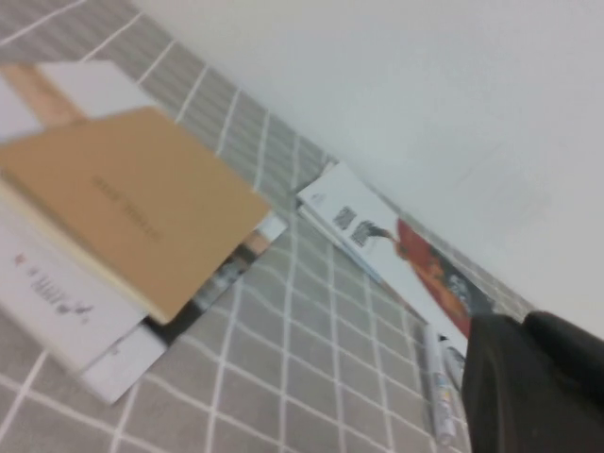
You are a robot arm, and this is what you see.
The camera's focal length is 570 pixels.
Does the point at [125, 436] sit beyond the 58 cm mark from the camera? No.
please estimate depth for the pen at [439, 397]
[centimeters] 50.0 cm.
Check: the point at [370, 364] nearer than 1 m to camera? Yes.
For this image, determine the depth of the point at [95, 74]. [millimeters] 510 mm.
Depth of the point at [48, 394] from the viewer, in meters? 0.270 m.
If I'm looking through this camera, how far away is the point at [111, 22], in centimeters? 63.1 cm.
